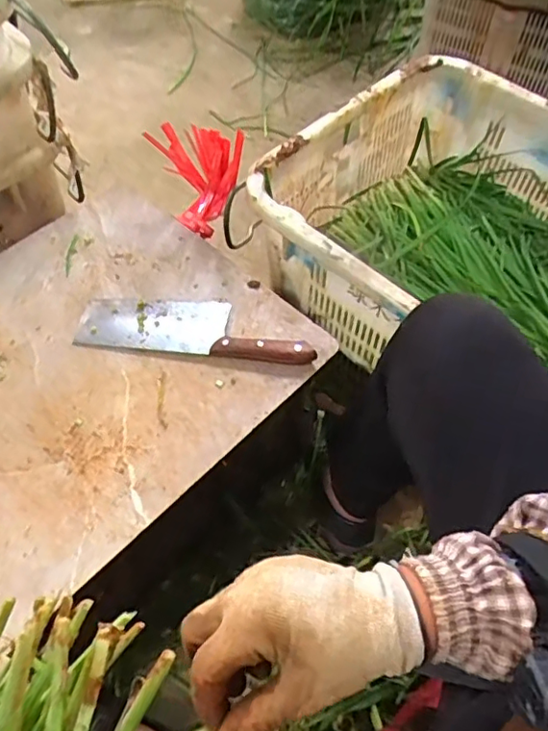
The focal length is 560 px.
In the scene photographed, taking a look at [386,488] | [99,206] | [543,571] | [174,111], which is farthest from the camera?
[174,111]

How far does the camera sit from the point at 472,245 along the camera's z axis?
2.920ft

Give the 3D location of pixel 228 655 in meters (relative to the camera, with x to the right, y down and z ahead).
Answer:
(-0.023, 0.148, 0.289)

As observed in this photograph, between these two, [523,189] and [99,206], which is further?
[523,189]

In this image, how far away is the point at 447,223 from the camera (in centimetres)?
89.4

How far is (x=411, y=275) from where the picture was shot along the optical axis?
0.863 m

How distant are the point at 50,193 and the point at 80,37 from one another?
79.9 centimetres

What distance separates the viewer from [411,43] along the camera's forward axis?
1.353 metres

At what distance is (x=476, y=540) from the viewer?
317 mm

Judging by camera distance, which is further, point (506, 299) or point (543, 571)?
point (506, 299)

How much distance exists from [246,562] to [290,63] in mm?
1186

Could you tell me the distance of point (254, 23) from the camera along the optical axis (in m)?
1.462

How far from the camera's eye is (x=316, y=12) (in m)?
1.342

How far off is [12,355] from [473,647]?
22.25 inches

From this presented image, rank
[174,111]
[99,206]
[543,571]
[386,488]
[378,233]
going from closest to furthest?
[543,571] → [386,488] → [99,206] → [378,233] → [174,111]

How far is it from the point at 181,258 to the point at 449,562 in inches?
20.97

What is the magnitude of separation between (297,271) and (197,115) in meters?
0.730

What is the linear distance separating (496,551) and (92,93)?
4.466 ft

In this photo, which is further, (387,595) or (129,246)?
(129,246)

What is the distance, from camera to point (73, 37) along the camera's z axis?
1387mm

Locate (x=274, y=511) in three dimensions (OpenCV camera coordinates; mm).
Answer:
(1, 215, 834)

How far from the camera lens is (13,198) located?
2.568 ft

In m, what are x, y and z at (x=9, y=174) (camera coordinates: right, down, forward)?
(-0.353, -0.254, 0.752)
